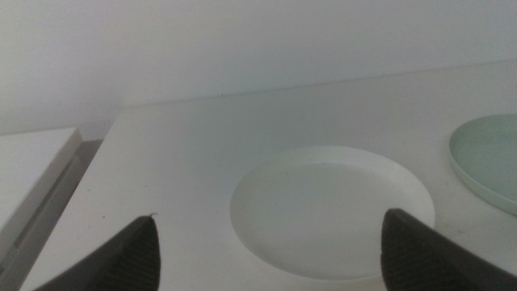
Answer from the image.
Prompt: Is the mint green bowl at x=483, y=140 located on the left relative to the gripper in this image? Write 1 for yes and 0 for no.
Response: 0

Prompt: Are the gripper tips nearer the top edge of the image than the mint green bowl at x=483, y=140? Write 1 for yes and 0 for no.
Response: 0

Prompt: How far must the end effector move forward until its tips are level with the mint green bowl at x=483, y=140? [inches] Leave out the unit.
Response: 11.5

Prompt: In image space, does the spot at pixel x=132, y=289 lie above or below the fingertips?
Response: below

